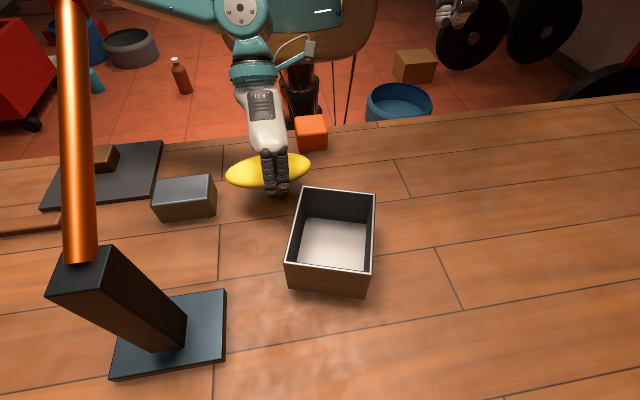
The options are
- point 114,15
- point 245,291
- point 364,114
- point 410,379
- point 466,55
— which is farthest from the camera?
point 114,15

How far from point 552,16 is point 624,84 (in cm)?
105.9

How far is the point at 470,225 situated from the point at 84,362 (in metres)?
0.576

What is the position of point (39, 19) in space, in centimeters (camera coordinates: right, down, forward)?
(-299.4, -192.6, 323.0)

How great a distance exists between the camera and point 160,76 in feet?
8.218

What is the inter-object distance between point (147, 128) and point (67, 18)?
2.095 metres

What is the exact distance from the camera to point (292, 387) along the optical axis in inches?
14.04

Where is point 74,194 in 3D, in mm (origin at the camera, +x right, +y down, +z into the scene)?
(-191, -4, 236)

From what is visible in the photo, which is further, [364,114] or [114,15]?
[114,15]

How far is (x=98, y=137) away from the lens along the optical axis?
2021 mm

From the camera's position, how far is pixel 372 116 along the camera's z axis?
201.0cm

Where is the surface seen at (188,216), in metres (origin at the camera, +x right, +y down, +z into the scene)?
(-0.215, 0.027, 0.495)

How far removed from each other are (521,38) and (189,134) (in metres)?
2.596

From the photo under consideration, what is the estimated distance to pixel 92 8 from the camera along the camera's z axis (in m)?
0.276

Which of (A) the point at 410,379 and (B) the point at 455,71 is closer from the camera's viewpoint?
(A) the point at 410,379

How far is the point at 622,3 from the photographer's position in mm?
2096

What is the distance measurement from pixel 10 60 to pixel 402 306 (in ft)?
9.002

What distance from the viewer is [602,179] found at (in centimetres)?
56.3

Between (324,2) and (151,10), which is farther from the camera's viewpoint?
(324,2)

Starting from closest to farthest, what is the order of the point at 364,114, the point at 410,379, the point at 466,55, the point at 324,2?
the point at 410,379
the point at 324,2
the point at 364,114
the point at 466,55

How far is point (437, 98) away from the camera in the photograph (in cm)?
230.2

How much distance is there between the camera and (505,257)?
1.518 feet

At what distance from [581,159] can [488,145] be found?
17.4cm
